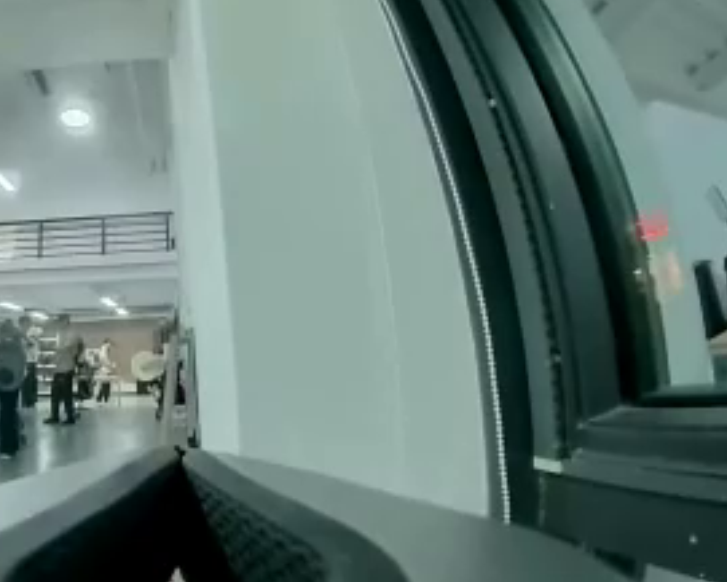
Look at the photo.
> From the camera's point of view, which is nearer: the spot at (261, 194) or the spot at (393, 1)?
The spot at (261, 194) is nearer.
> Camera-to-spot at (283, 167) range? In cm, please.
Looks like 38.5 cm.
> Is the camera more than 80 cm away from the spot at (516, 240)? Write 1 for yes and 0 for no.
0
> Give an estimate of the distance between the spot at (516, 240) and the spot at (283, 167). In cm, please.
I get 23.3 cm.
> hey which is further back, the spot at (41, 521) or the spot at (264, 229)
The spot at (264, 229) is the more distant one.
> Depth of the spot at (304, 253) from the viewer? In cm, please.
Depth: 37.9 cm.
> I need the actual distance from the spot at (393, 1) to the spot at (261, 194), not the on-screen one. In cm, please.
Around 31.1 cm.
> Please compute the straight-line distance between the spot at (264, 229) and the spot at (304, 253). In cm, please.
approx 4.4 cm
